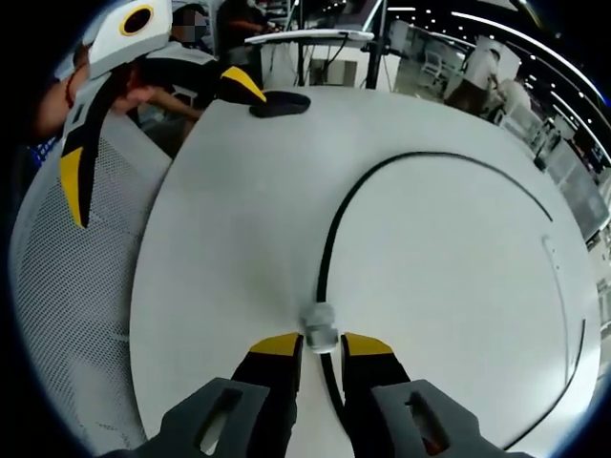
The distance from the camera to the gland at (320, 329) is 4.2 inches.
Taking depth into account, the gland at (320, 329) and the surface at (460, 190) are 9.5 inches apart.
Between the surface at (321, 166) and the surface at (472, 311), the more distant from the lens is the surface at (321, 166).
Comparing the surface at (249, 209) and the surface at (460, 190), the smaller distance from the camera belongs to the surface at (249, 209).
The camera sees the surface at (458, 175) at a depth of 8.8 inches.
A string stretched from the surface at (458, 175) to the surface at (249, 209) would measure 10.9 inches.
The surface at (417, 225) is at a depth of 6.9 inches.
